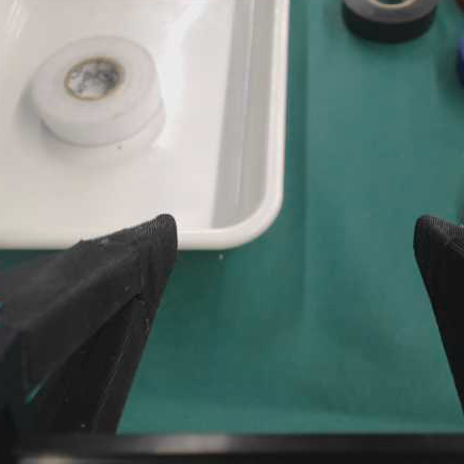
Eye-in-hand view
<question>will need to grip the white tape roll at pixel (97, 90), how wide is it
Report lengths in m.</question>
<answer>0.074 metres</answer>
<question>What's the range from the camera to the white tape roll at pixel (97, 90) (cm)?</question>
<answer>43.2 centimetres</answer>
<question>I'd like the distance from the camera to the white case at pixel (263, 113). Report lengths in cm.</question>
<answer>38.8 centimetres</answer>
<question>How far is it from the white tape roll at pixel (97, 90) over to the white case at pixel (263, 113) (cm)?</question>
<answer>11.7 centimetres</answer>
